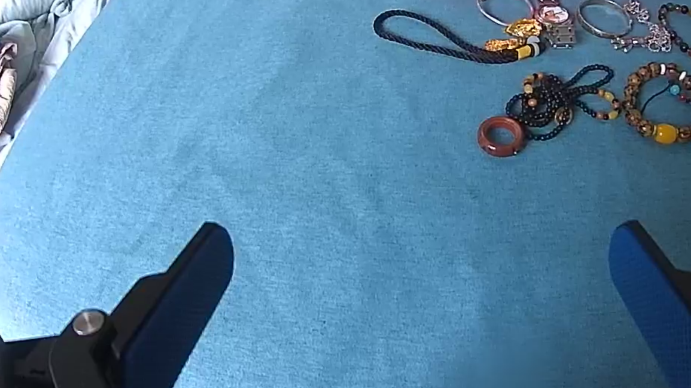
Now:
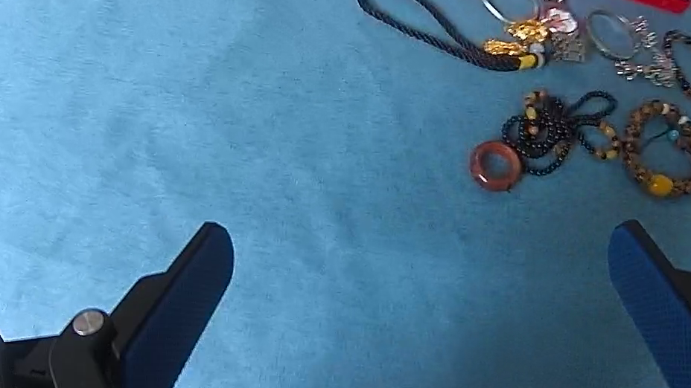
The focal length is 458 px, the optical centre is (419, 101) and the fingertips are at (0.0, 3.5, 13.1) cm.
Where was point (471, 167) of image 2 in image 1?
[479, 141]
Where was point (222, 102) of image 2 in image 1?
[268, 120]
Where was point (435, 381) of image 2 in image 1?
[461, 326]
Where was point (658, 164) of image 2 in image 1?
[662, 116]
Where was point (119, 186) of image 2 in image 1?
[188, 193]
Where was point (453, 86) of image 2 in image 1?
[458, 81]
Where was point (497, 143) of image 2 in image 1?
[501, 119]
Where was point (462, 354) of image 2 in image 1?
[483, 299]
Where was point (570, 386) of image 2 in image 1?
[593, 324]
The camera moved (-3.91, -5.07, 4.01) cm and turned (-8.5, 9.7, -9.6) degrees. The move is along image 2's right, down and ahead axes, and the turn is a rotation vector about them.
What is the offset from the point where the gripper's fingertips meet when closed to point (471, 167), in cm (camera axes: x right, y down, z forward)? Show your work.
Match in image 1: (479, 141)
Lens distortion: small
With the camera's turn undone = (479, 141) rotated by (8.5, -9.7, 9.6) degrees = (400, 76)
Parallax in y = 76 - 167 = -91 px
Pixels from centre = 76 - 101 = -25 px
Depth = (focal length * move down - pixels from centre * move ahead) / parallax = (458 * (-5.07) - (-25) * 4.01) / (-91) = (-2322.06 - (-100.25)) / (-91) = -2221.81 / (-91) = 24.4 cm
Right of the camera = (x - centre x) * depth / focal length = (471 - 419) * 24.4 / 458 = 2.8 cm
Down from the camera = (y - centre y) * depth / focal length = (167 - 101) * 24.4 / 458 = 3.5 cm
From the fingertips = (right, down, depth) - fingertips = (2.8, 3.5, 24.4) - (0.0, 3.5, 13.1) = (2.8, 0.0, 11.3) cm
Between the fingers? no
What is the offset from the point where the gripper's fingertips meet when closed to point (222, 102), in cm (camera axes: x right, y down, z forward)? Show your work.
Match in image 1: (268, 120)
Lens distortion: small
With the camera's turn undone = (268, 120) rotated by (8.5, -9.7, 9.6) degrees = (179, 16)
Parallax in y = 16 - 102 = -86 px
Pixels from centre = 16 - 101 = -85 px
Depth = (focal length * move down - pixels from centre * move ahead) / parallax = (458 * (-5.07) - (-85) * 4.01) / (-86) = (-2322.06 - (-340.85)) / (-86) = -1981.21 / (-86) = 23.0 cm
Right of the camera ~ -10.6 cm
Down from the camera ~ 0.1 cm
From the fingertips = (right, down, depth) - fingertips = (-10.6, 0.1, 23.0) - (0.0, 3.5, 13.1) = (-10.6, -3.4, 9.9) cm
Between the fingers? no
